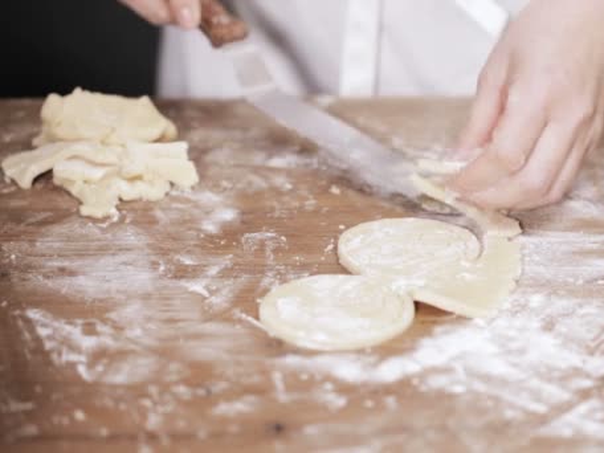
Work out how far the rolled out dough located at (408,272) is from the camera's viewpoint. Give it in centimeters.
The camera is 83.2 centimeters from the rolled out dough located at (408,272).
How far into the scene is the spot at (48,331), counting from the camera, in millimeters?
Around 774 millimeters.
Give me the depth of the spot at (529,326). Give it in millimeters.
Roughly 784 millimeters.
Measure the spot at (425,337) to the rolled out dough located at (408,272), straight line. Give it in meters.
Estimated: 0.068 meters.
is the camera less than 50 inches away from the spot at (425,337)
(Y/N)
Y.
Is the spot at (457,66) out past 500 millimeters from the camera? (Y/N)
Y.
